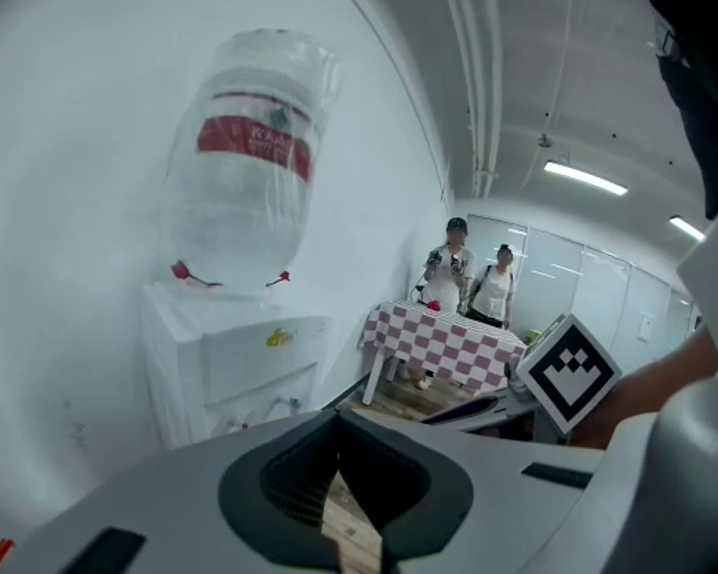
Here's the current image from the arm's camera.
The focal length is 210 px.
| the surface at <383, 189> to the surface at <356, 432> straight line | 1.156 metres |
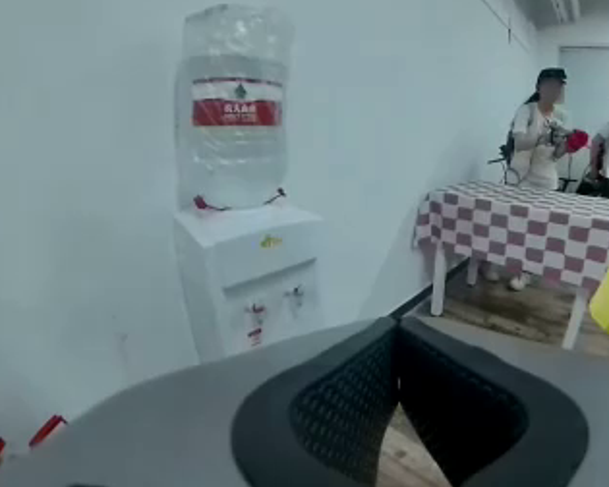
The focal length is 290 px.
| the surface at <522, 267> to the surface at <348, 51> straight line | 1.132 metres |
